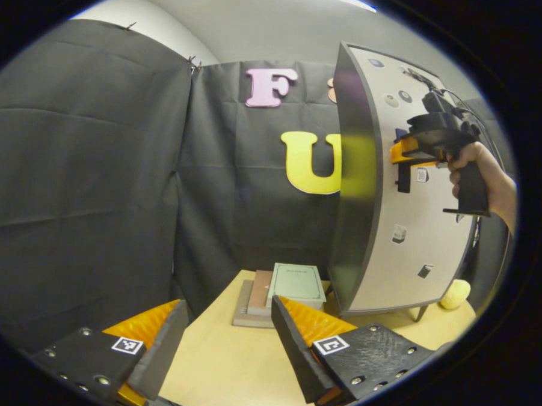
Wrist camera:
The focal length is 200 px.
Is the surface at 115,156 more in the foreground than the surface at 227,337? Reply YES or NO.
NO.
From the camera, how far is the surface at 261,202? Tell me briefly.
Looks like 81.9 cm.
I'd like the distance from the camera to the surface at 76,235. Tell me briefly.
43.6 cm or so.
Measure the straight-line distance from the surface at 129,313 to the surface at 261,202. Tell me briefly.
Around 95.5 cm.
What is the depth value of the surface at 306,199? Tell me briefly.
Somewhere near 79.2 cm.
